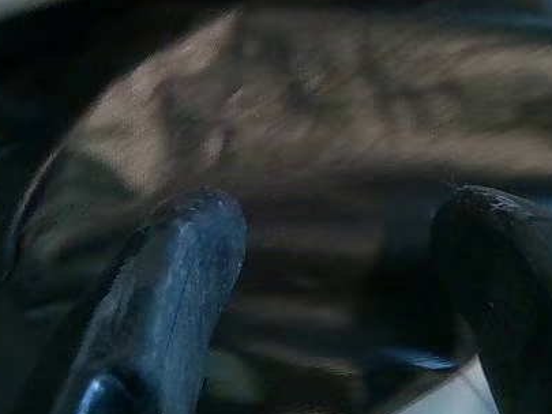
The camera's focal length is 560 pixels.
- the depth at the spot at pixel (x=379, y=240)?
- Roughly 0.117 metres
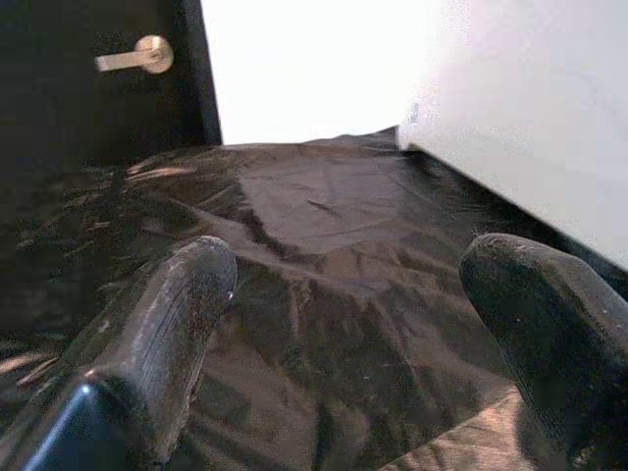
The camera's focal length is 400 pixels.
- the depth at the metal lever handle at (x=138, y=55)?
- Roughly 0.704 metres
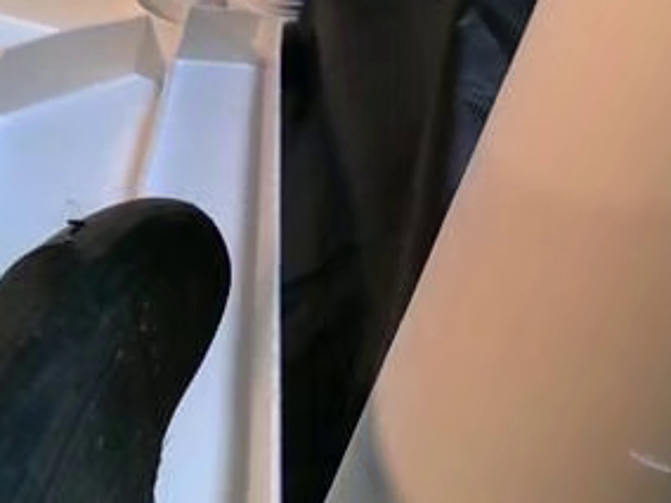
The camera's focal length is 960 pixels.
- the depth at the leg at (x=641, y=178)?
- Roughly 0.071 metres
